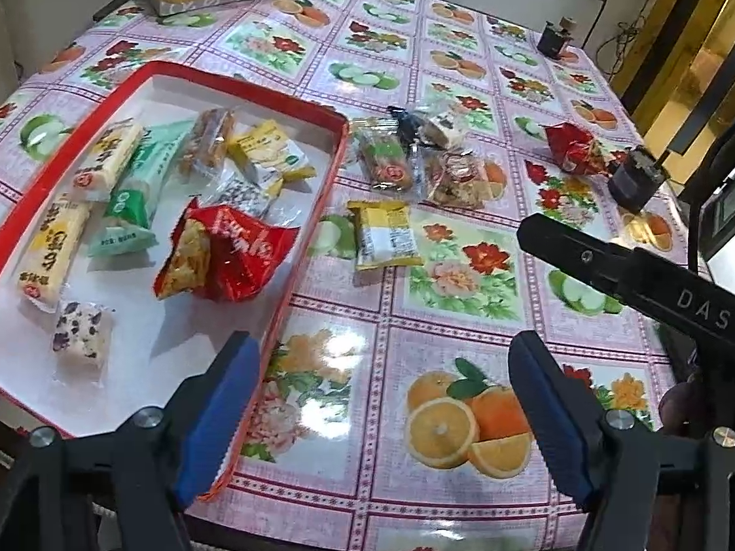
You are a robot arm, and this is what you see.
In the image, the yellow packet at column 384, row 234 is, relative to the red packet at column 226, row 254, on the right.
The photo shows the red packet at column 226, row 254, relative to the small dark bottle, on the left.
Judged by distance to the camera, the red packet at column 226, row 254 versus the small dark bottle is closer.
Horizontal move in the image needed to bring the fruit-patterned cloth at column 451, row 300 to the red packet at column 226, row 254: left.
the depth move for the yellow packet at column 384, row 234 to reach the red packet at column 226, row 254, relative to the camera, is closer
